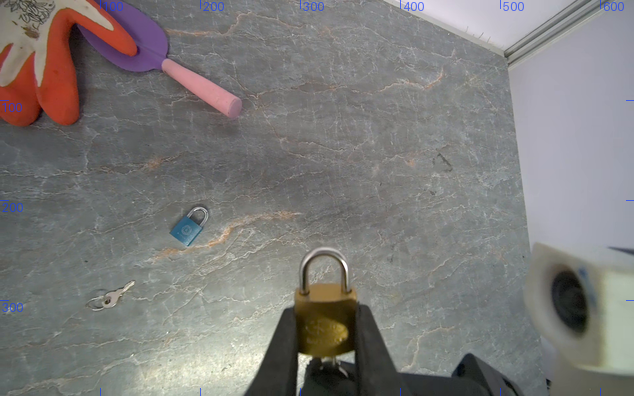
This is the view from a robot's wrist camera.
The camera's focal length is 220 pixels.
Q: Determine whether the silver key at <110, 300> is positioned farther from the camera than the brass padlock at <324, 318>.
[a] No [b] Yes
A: b
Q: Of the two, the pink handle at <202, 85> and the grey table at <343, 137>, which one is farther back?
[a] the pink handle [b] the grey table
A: b
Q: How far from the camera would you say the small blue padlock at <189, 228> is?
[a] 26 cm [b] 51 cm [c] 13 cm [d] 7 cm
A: a
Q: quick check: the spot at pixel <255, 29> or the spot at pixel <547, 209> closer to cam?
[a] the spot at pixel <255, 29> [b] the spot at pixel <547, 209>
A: a
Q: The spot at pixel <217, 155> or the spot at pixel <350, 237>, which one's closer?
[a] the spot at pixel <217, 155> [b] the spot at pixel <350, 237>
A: a
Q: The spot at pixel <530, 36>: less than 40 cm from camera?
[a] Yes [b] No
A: b
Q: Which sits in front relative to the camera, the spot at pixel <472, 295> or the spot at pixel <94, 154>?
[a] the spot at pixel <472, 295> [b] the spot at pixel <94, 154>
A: b
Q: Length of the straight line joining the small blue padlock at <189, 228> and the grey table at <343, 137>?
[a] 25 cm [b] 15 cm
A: a
